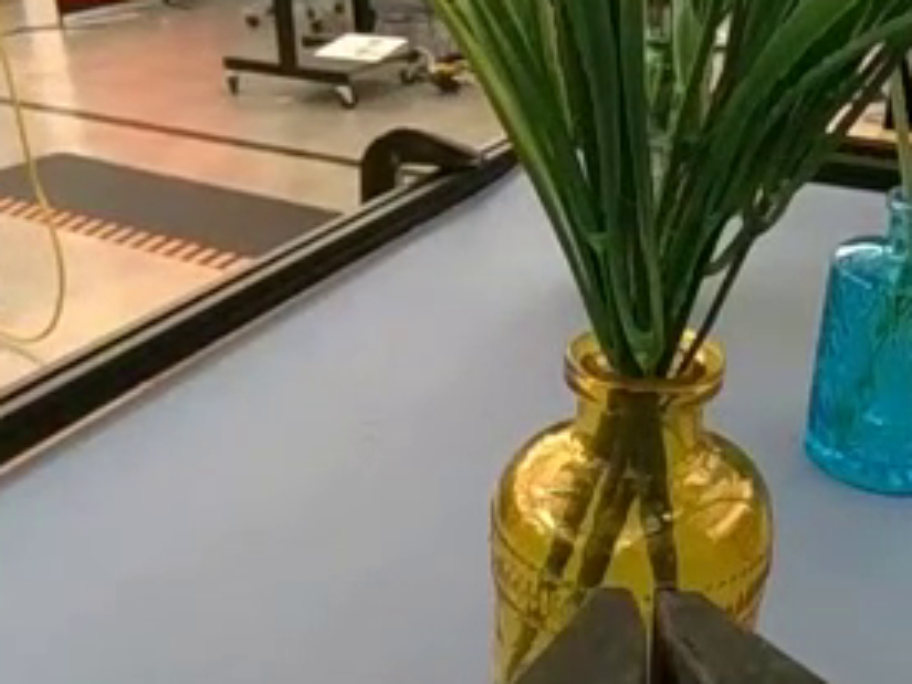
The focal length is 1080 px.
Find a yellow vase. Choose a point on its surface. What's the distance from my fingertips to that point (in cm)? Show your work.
Where the fingertips would meet: at (649, 632), depth ≈ 11.0 cm
Yellow vase: at (631, 496), depth ≈ 21.3 cm
Forward = object depth − fingertip depth = 21.3 − 11.0 = 10.3 cm
Right of the fingertips ≈ 0.6 cm
Down from the fingertips ≈ -0.9 cm
Straight-line distance = √(forward² + right² + down²) = √(10.3² + 0.6² + (-0.9)²) = 10.4 cm
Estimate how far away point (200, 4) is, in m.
5.50
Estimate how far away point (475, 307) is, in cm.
54.8
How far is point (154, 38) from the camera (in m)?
5.00
